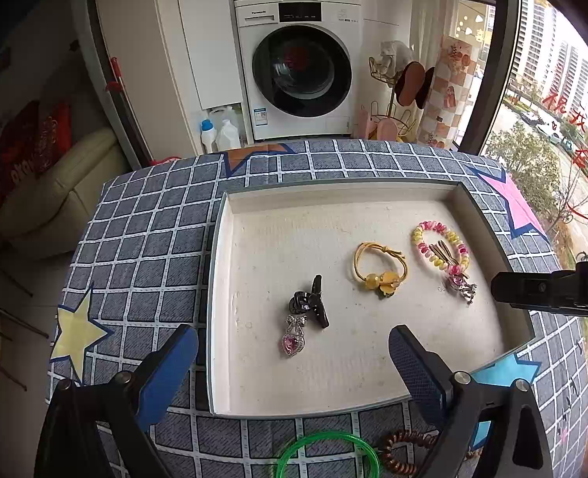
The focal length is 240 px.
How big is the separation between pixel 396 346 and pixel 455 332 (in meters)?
0.129

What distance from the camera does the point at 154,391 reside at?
0.060 metres

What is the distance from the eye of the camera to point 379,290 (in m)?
0.202

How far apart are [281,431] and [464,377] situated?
5.58 inches

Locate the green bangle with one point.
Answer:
(326, 464)

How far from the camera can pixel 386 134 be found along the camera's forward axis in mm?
1106

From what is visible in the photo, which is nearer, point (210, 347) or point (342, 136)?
point (210, 347)

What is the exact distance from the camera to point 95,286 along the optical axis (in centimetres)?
21.8

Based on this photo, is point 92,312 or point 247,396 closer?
point 247,396

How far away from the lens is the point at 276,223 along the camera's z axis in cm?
25.5

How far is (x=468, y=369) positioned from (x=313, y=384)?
142 mm

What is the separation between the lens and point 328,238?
23.9 cm

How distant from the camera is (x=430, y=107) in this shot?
0.783 m

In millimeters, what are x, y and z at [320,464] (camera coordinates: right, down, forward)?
(20, 166, 119)

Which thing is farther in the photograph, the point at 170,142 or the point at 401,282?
the point at 170,142

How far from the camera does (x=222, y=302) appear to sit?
193mm

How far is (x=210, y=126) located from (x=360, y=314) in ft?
4.031

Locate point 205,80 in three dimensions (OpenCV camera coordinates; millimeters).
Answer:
(-458, -840, 1009)

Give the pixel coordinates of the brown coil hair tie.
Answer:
(402, 453)
